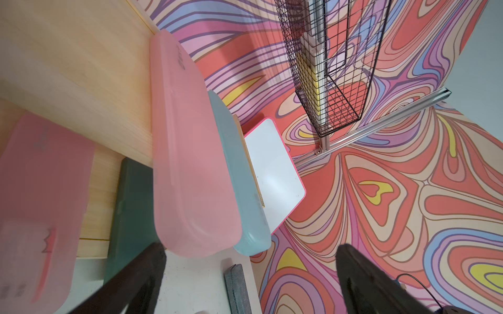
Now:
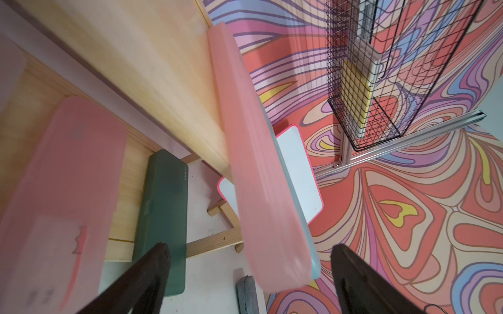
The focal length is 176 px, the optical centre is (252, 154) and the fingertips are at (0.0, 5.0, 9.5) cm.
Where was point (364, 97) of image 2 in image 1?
[313, 87]
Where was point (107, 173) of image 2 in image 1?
[75, 179]
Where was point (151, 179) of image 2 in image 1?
[123, 182]
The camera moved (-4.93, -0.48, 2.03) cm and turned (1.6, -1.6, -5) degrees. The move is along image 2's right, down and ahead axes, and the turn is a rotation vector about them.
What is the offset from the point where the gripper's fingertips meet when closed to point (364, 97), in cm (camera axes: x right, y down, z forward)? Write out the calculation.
Same point in image 1: (313, 87)
Lens distortion: small
Without the rotation = (313, 87) rotated by (-1.6, 1.6, 5) degrees = (323, 98)
Parallax in x = 323 - 364 = -41 px
Pixels from centre = 323 - 252 = 71 px
Depth = (focal length · move right - pixels from centre · move ahead) / parallax = (176 · (-4.93) - 71 · 2.03) / (-41) = (-867.68 - 144.13) / (-41) = -1011.81 / (-41) = 24.7 cm
Right of the camera ≈ 15.7 cm
Down from the camera ≈ -7.4 cm
Offset = (right, down, depth) - fingertips = (15.7, -7.4, 24.7) - (0.0, 5.0, 9.5) = (15.7, -12.4, 15.2) cm
Is that point where the fingertips would close? no
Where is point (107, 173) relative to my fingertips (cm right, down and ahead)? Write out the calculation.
Same point in image 1: (75, 179)
Lens distortion: small
Without the rotation = (75, 179) rotated by (-1.6, 1.6, 5) degrees = (82, 168)
Parallax in x = 82 - 107 = -25 px
Pixels from centre = 82 - 252 = -170 px
Depth = (focal length · move right - pixels from centre · move ahead) / parallax = (176 · (-4.93) - (-170) · 2.03) / (-25) = (-867.68 - (-345.1)) / (-25) = -522.58 / (-25) = 20.9 cm
Right of the camera ≈ -17.3 cm
Down from the camera ≈ 2.1 cm
Offset = (right, down, depth) - fingertips = (-17.3, 2.1, 20.9) - (0.0, 5.0, 9.5) = (-17.3, -2.9, 11.4) cm
Is that point where the fingertips would close? no
